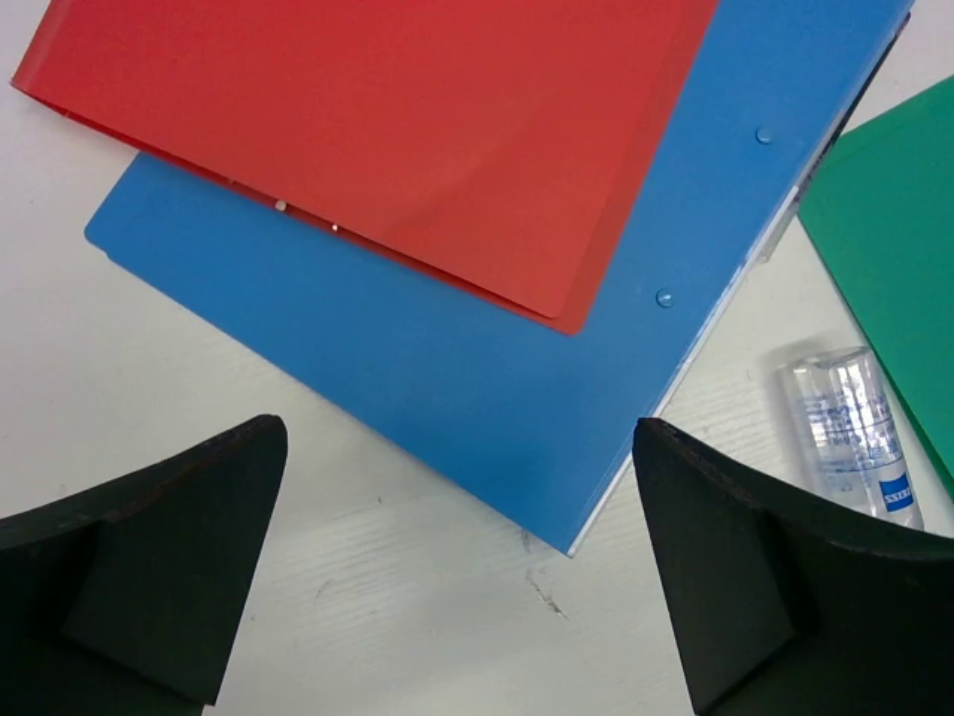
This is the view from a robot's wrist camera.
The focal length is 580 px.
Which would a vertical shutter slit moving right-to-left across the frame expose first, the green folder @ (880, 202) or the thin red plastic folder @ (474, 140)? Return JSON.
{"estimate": "the green folder"}
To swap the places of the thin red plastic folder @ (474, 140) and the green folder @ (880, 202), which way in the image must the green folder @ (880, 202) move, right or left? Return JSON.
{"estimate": "left"}
